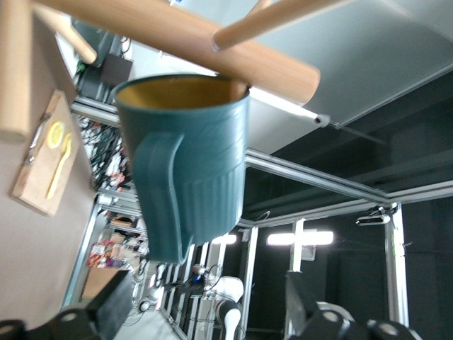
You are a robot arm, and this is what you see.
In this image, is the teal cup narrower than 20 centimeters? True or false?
True

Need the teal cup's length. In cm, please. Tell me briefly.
11.0 centimeters or so.

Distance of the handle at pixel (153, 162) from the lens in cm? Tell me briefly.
That's 13.1 centimeters.

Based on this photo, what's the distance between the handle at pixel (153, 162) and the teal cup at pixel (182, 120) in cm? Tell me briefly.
About 2.5 centimeters, straight-line.

